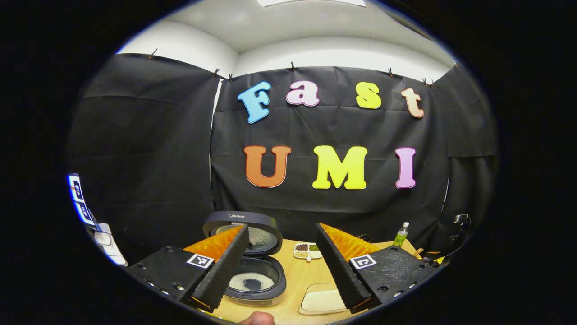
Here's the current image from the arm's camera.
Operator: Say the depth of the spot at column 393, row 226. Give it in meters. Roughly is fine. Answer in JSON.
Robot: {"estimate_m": 0.65}
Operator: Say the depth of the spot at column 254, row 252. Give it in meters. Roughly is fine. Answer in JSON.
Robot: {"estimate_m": 0.38}
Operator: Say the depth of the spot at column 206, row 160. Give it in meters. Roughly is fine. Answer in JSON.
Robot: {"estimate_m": 0.92}
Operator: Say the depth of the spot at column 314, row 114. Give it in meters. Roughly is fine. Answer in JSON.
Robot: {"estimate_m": 0.87}
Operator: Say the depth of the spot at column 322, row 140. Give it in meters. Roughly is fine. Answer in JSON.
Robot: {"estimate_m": 0.86}
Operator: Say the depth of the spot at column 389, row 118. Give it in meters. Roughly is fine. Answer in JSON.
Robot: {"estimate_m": 0.71}
